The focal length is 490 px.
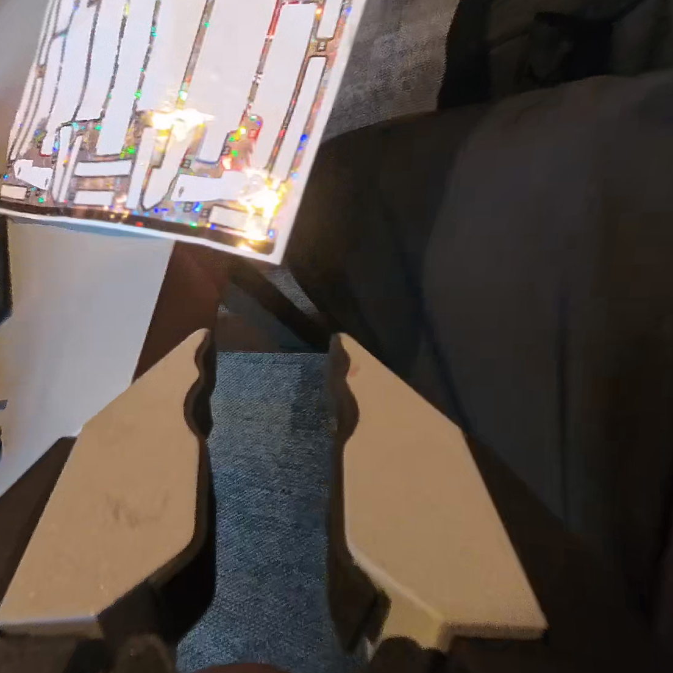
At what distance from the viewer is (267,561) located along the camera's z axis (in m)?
0.825

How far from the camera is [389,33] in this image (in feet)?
4.082

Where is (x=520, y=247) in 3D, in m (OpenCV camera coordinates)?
(0.071, -0.034, 0.214)

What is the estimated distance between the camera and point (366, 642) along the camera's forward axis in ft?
0.239

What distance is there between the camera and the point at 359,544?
71 millimetres

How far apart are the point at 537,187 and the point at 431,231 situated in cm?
4.4

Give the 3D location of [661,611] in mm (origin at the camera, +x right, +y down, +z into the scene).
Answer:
(97, 85, 156)

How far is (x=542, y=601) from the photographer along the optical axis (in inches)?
2.62

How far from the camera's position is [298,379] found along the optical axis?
37.80 inches

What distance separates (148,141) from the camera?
0.198 meters

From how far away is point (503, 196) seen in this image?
0.227 metres

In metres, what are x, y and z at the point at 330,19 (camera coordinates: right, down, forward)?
(-0.004, -0.103, 0.174)

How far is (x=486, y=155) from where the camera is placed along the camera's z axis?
0.243 meters
